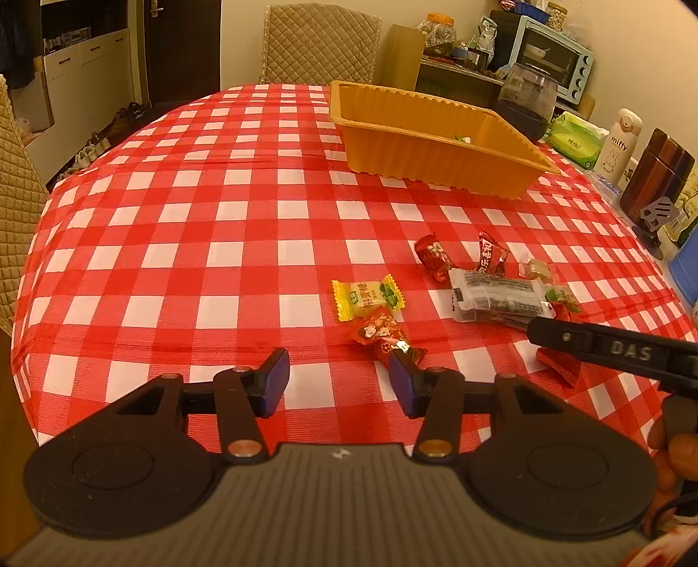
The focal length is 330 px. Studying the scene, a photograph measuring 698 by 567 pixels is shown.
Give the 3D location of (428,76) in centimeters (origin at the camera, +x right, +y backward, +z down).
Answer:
(41.3, -127.9, -92.7)

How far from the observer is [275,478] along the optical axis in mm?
51

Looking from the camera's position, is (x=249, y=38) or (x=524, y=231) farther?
(x=249, y=38)

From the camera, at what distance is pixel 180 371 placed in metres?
0.172

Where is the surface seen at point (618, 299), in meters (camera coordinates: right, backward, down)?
(0.315, -0.267, 0.027)

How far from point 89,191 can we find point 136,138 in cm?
14.5

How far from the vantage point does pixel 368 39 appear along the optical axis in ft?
3.238

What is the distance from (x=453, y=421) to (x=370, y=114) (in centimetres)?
47.0

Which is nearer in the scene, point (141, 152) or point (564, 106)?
point (141, 152)

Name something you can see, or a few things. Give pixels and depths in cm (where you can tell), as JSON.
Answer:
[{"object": "red checked tablecloth", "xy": [218, 218], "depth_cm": 27.1}, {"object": "yellow-green candy", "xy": [369, 299], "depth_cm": 21.6}, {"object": "orange tray", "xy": [436, 144], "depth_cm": 30.0}, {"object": "quilted chair", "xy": [321, 44], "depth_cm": 98.0}, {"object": "dark glass jar", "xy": [526, 103]}, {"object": "red cartoon candy", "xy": [384, 336], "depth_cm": 18.9}]

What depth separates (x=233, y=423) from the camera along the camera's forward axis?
6.8 cm

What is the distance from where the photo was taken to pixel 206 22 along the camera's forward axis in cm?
201.8

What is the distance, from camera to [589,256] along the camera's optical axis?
0.315m

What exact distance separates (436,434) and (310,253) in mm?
203

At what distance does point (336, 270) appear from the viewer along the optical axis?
24.5 cm

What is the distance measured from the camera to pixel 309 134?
16.18 inches

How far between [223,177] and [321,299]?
0.185 m
